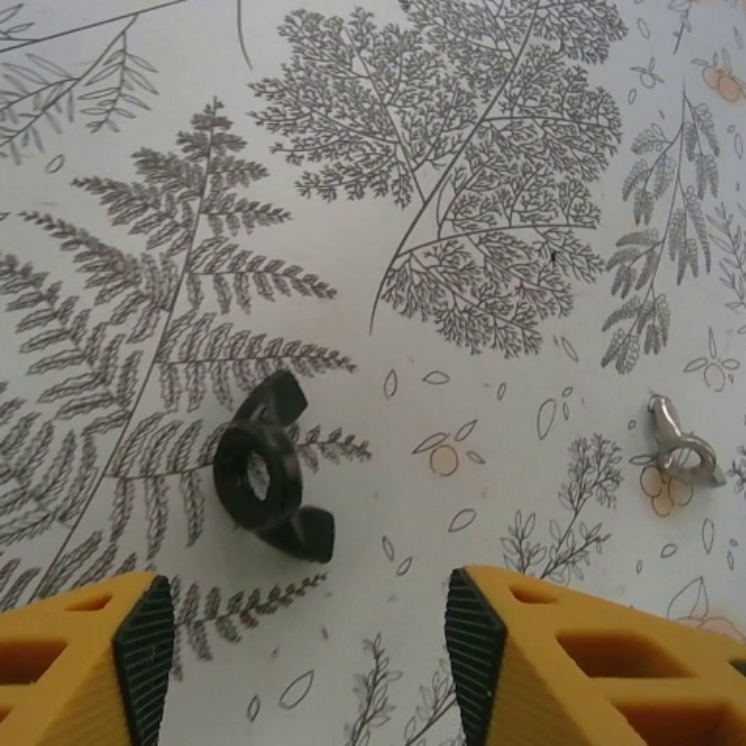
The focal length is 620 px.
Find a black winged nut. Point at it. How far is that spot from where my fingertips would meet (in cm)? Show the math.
Where the fingertips would meet: at (310, 600), depth ~ 9.3 cm
Black winged nut: at (270, 486), depth ~ 11.4 cm
Forward = object depth - fingertip depth = 11.4 - 9.3 = 2.1 cm
Right of the fingertips ~ -0.7 cm
Down from the fingertips ~ -1.4 cm
Total distance = sqrt(forward**2 + right**2 + down**2) = sqrt(2.1**2 + (-0.7)**2 + (-1.4)**2) = 2.6 cm
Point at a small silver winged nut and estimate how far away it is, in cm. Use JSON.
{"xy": [679, 450], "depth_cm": 15.9}
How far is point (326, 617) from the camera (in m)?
0.127
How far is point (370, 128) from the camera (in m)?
0.158
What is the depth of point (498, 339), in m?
0.156
